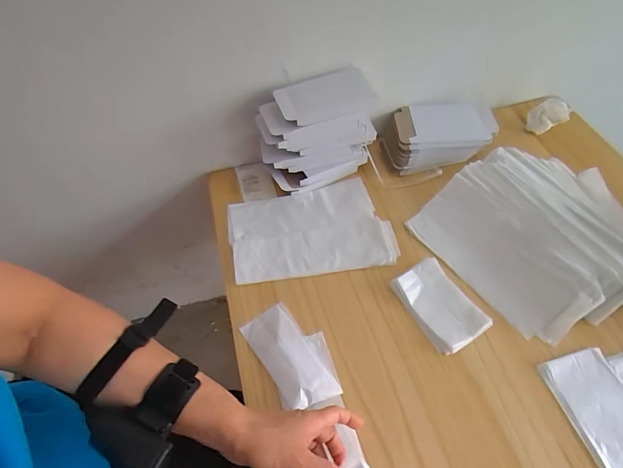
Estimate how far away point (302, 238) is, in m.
0.62
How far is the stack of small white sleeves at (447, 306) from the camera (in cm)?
54.5
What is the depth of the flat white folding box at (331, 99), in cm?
60.9
